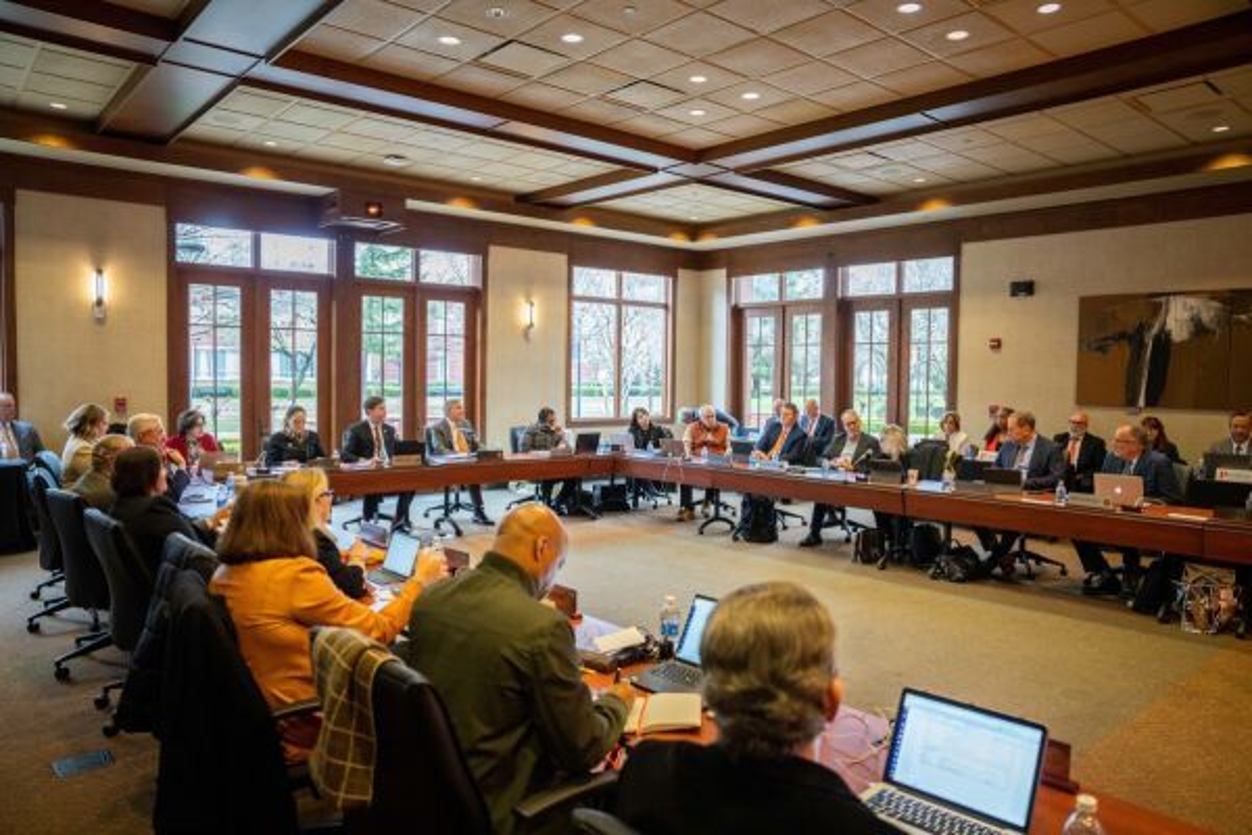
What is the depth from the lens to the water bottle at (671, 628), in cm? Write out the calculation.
Opposite edges: (672, 594), (668, 654)
True size across the line of sight ≈ 19.0 cm
Apparent size = √((672 - 668)² + (654 - 594)²) = 60 px
Focal length ≈ 900 px
Depth = focal length · true size / apparent size = 900 · 19.0 / 60 = 285.0 cm
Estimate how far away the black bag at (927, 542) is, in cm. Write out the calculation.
Opposite edges: (925, 522), (925, 567)
True size across the line of sight ≈ 34.1 cm
Apparent size = 567 - 522 = 45 px
Depth = focal length · true size / apparent size = 900 · 34.1 / 45 = 682.0 cm
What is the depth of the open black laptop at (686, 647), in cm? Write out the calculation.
Opposite edges: (716, 599), (647, 692)
True size across the line of sight ≈ 33.2 cm
Apparent size = √((716 - 647)² + (692 - 599)²) = 116 px
Depth = focal length · true size / apparent size = 900 · 33.2 / 116 = 257.6 cm
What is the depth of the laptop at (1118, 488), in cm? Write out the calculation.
Opposite edges: (1094, 488), (1143, 492)
True size across the line of sight ≈ 30.8 cm
Apparent size = √((1143 - 1094)² + (492 - 488)²) = 49 px
Depth = focal length · true size / apparent size = 900 · 30.8 / 49 = 565.7 cm
